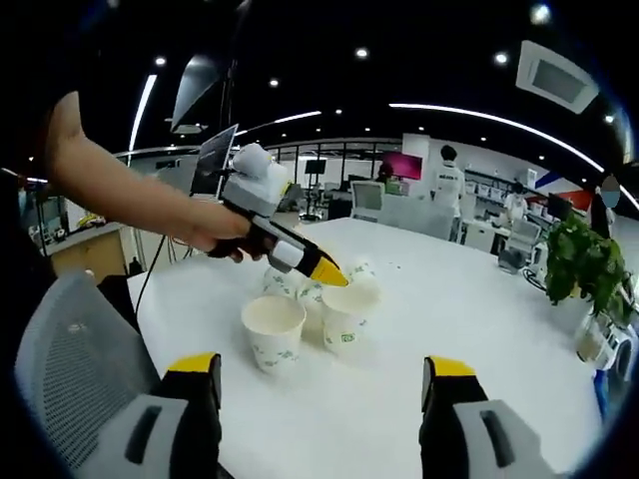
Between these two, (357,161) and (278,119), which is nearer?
(278,119)

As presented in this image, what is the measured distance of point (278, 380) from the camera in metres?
0.223

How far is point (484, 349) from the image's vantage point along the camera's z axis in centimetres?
25.8

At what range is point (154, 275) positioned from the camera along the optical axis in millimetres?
425

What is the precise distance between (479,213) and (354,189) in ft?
11.707

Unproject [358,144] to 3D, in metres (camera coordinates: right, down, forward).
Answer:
(1.034, -2.991, 4.982)

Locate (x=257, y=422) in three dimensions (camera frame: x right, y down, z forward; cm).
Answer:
(-6.6, 17.4, 16.3)

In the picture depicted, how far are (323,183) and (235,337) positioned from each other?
552.7 centimetres

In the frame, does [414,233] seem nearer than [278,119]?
Yes

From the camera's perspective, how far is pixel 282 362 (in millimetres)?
225

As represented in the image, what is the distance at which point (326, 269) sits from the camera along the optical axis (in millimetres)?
261

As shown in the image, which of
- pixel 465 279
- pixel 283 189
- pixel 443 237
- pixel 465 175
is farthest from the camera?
pixel 465 175

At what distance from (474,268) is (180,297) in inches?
35.09

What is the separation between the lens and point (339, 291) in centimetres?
28.0

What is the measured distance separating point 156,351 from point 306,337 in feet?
0.781

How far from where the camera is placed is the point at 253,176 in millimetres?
217

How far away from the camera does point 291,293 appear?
0.331 metres

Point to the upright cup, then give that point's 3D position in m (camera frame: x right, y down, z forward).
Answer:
[348,316], at (0.034, 0.071, 0.239)
